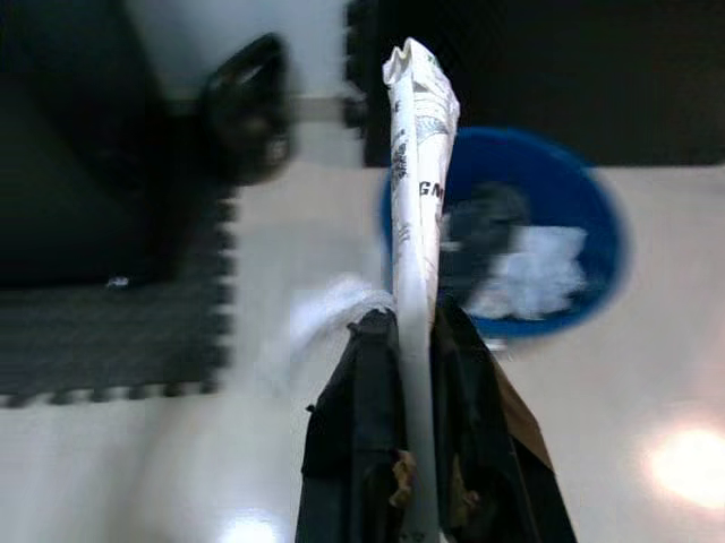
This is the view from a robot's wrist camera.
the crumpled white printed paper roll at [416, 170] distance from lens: 0.107m
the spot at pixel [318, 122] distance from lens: 0.956m
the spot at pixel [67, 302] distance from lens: 0.755m
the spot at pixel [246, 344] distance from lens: 0.740m
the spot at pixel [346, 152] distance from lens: 0.932m
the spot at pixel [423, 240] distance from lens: 0.096m
